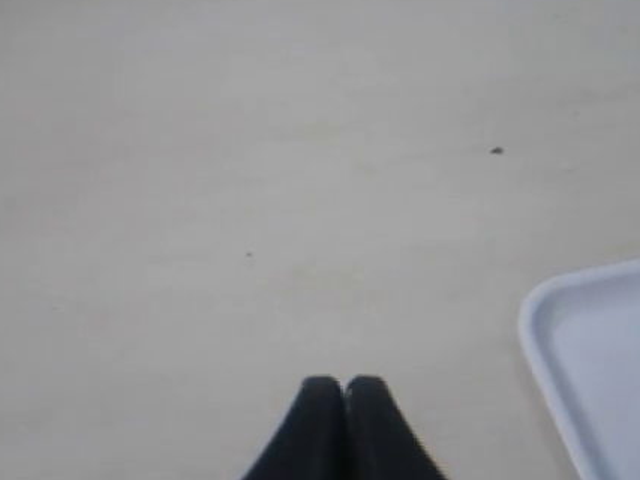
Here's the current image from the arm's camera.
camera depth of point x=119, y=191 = 39 cm
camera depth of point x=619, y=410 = 31 cm
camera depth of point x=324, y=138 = 41 cm
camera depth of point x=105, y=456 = 30 cm
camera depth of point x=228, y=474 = 30 cm
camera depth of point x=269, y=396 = 32 cm
